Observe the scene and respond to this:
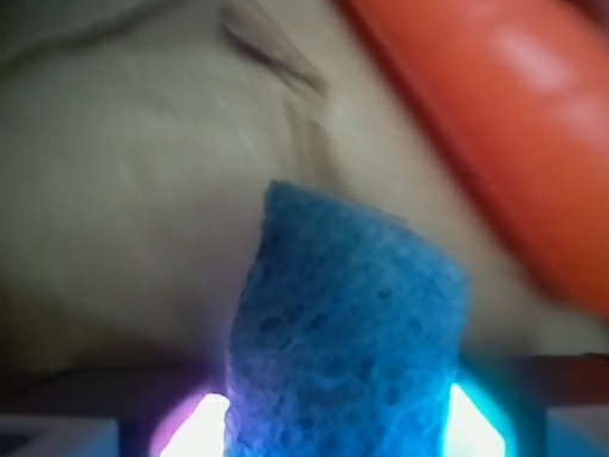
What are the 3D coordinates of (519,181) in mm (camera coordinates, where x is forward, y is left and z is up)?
(72, -40, 9)

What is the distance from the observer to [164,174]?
8.1 centimetres

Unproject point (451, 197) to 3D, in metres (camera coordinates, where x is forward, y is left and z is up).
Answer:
(0.084, -0.032, 0.007)

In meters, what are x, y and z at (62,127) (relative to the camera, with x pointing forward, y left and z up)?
(0.079, 0.049, 0.021)

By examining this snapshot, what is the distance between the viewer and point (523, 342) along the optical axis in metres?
0.086

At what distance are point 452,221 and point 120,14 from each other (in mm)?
82

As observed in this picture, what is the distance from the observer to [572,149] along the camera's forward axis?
0.217 feet

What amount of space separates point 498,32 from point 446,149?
2.5 centimetres

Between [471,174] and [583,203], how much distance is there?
2.2 centimetres

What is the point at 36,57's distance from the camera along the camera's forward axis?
0.079 metres

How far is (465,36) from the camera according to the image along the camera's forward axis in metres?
0.068

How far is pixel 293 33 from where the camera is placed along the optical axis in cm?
8.1

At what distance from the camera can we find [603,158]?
0.065 meters

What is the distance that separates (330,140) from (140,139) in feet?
0.127

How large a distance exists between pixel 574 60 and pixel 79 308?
105mm

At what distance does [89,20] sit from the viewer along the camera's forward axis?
7.9 centimetres

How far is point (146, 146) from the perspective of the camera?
80 mm
